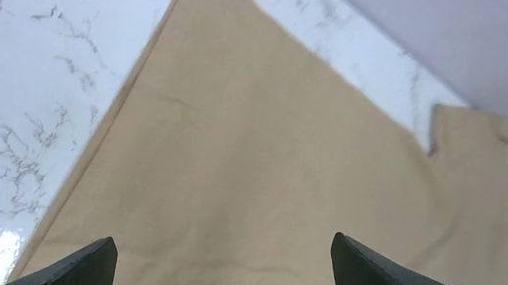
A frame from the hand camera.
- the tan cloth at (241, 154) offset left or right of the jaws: Right by 0.019 m
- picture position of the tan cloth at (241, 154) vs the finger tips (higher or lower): Higher
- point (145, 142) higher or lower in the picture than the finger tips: Higher
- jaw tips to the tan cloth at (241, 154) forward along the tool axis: 0.214 m
